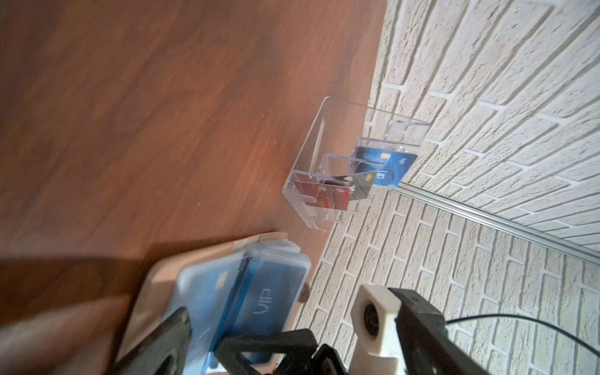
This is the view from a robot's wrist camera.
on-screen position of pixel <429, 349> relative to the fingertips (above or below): Below
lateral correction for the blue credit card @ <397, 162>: Right
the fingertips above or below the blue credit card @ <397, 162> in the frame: Below
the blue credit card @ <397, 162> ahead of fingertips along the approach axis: 13.6 centimeters
